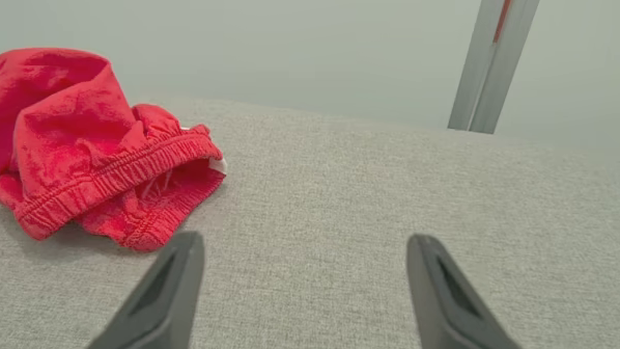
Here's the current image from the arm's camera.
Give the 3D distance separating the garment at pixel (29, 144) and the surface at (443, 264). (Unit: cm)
24.1 cm
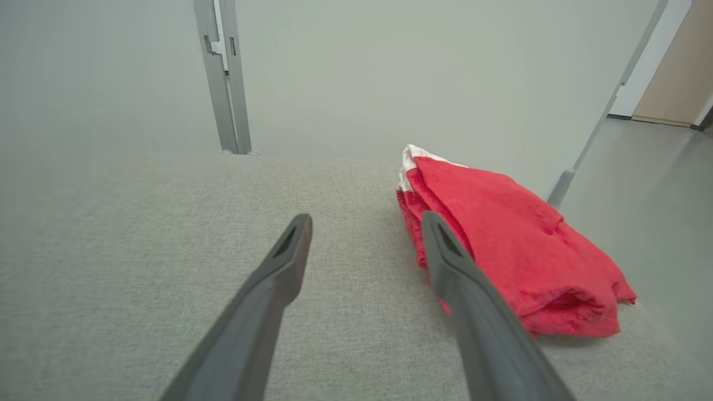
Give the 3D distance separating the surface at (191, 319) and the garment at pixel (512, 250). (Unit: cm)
24.4 cm
